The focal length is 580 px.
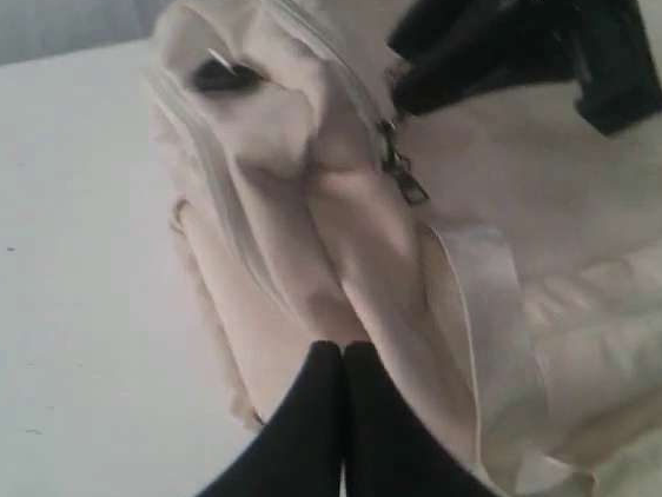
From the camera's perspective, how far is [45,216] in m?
0.47

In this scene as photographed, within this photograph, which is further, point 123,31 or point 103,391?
point 123,31

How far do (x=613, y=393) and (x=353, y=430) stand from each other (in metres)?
0.25

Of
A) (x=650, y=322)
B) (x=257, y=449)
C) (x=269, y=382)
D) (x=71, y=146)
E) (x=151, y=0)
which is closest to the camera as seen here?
(x=257, y=449)

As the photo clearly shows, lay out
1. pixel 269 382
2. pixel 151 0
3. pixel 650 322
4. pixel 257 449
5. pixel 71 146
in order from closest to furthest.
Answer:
pixel 257 449, pixel 650 322, pixel 269 382, pixel 71 146, pixel 151 0

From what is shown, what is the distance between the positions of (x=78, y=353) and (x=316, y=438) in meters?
0.35

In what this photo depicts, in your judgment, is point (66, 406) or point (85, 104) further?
point (85, 104)

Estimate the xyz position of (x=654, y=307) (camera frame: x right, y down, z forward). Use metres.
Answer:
(0.164, 0.030, 0.297)

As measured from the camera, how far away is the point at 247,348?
0.37 m

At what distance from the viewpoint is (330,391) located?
0.309 feet

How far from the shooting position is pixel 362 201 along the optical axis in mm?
284

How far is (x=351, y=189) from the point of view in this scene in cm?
28.3

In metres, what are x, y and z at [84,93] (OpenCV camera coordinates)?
(-0.247, -0.155, 0.581)

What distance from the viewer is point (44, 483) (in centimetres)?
33.0

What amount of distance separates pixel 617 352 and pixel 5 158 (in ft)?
1.65

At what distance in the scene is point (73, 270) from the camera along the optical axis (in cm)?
43.1

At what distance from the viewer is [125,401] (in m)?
0.36

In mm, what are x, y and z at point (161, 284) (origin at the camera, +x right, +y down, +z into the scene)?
(-122, 26, 421)

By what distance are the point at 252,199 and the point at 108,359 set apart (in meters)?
0.19

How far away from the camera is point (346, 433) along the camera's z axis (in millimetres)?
93

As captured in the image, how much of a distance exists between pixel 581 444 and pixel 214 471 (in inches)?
7.94

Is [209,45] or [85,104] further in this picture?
[85,104]

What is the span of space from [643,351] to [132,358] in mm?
298
